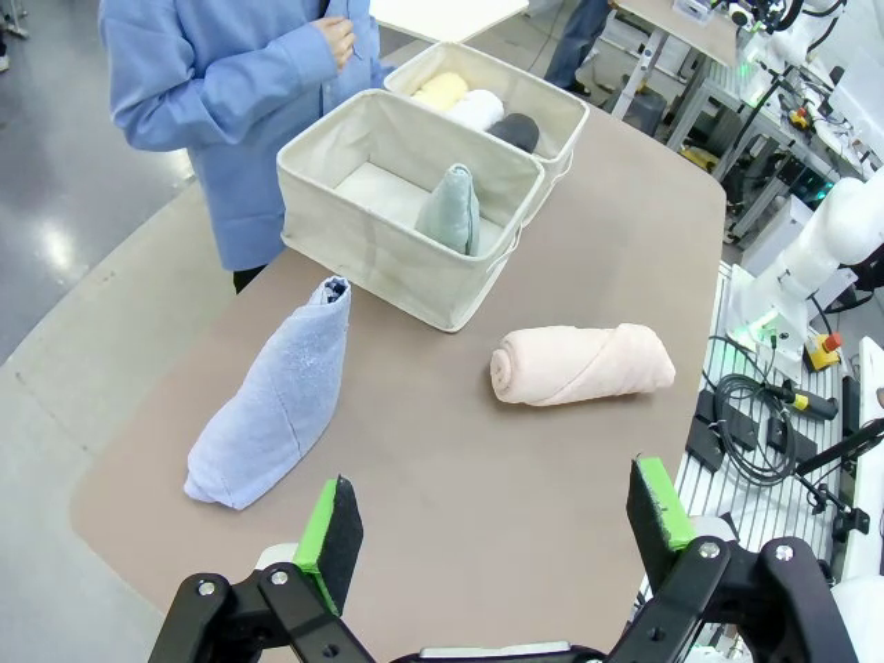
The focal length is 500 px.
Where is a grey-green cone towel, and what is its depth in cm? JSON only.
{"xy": [450, 212], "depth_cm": 55.8}
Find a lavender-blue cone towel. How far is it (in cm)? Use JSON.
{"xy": [276, 402], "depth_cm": 42.2}
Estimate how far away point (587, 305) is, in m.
0.70
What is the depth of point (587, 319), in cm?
68.2
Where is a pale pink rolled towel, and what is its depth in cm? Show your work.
Position in the image: (580, 365)
Endpoints: (577, 328), (585, 400)
Apparent size = sqrt((585 - 577)^2 + (400 - 328)^2) = 72 px
Physical size: about 8.5 cm
Depth = focal length * physical size / apparent size = 500 * 8.5 / 72 = 59.0 cm
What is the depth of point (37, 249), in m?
1.50
